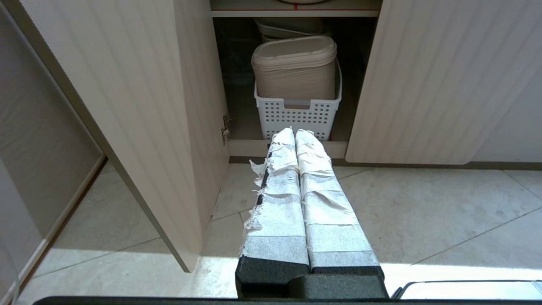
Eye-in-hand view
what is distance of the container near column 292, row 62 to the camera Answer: 75.0 cm.
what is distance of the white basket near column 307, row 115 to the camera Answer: 85.0 cm.
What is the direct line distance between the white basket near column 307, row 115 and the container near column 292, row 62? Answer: 17.2 cm.
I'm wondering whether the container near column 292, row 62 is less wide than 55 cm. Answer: Yes.
